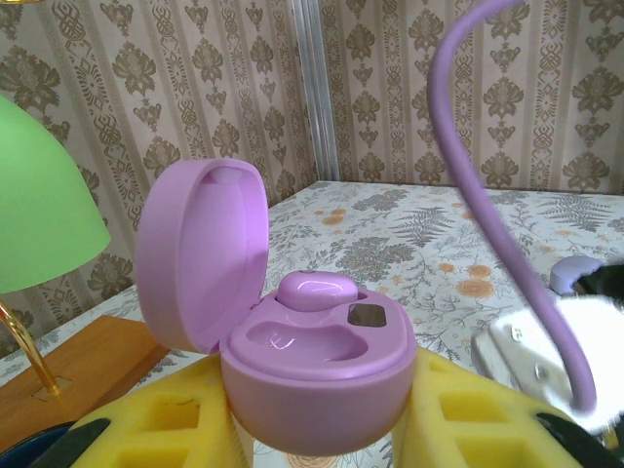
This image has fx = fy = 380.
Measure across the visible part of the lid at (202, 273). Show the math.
True size ~ 3.7 cm
Edge pixels: (202, 160), (202, 352)
Apparent size = 352 - 160 = 192 px
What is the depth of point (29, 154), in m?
0.20
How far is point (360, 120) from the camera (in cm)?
87.2
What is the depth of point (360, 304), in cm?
9.1
